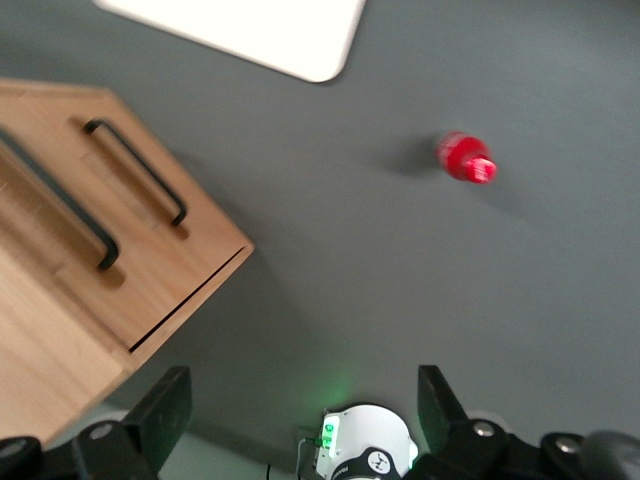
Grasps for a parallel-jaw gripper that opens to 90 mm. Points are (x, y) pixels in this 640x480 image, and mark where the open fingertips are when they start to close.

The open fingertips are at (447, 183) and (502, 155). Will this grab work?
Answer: Yes

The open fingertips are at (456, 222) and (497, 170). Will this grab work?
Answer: No

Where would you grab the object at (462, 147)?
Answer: [[468, 132], [477, 197]]

